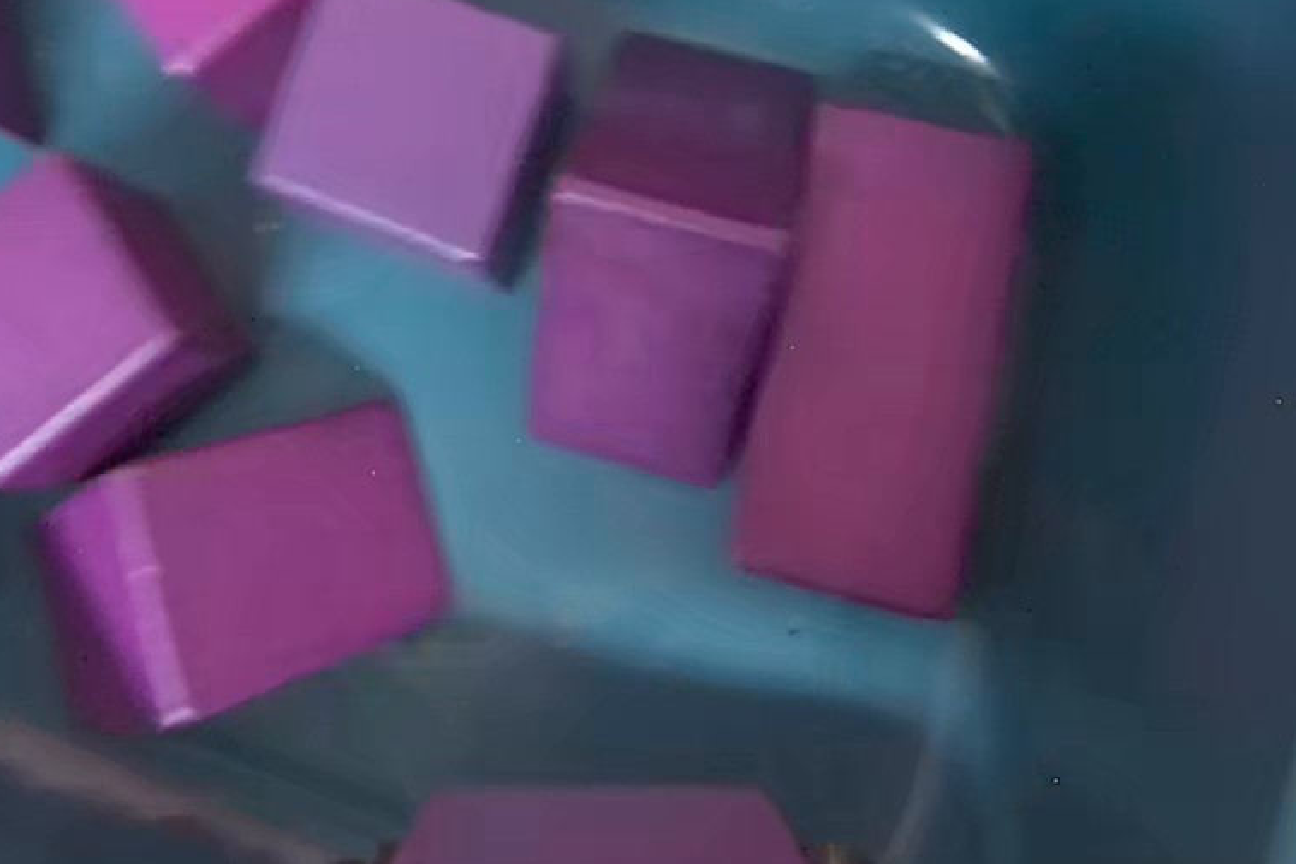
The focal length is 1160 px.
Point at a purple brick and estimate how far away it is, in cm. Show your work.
Pixel: (678, 180)
Edge pixels: (545, 227), (779, 286)
Apparent size = sqrt((779 - 545)^2 + (286 - 227)^2) = 241 px
Actual size: about 3.0 cm
Distance from the camera = focal length * actual size / apparent size = 1160 * 3.0 / 241 = 14.4 cm
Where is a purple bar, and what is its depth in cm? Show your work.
Pixel: (873, 416)
Edge pixels: (778, 342), (1000, 382)
Apparent size = sqrt((1000 - 778)^2 + (382 - 342)^2) = 226 px
Actual size: about 2.9 cm
Distance from the camera = focal length * actual size / apparent size = 1160 * 2.9 / 226 = 14.9 cm
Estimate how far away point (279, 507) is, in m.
0.149
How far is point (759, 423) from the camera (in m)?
0.150
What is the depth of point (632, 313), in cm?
14.9
